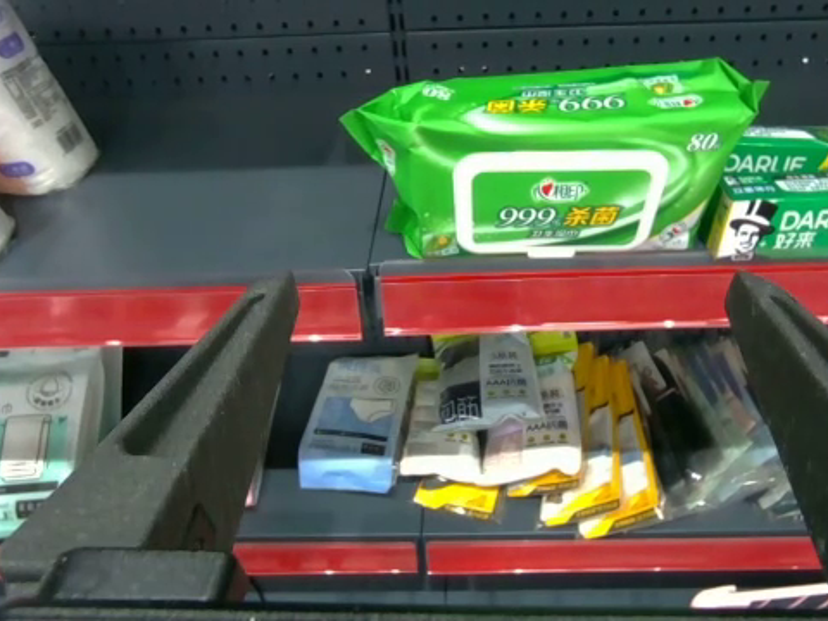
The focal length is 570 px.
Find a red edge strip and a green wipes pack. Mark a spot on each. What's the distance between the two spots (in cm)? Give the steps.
Red edge strip: pixel (131, 318), depth ≈ 38.2 cm
Green wipes pack: pixel (549, 164), depth ≈ 31.5 cm
Difference across the image ≈ 28.7 cm
Depth difference = 38.2 − 31.5 = 6.7 cm
Total distance = √(difference across the image² + depth difference²) = √(28.7² + 6.7²) = 29.5 cm
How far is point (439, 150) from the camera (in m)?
0.308
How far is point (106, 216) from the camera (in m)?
0.436
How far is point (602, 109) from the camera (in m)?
0.316
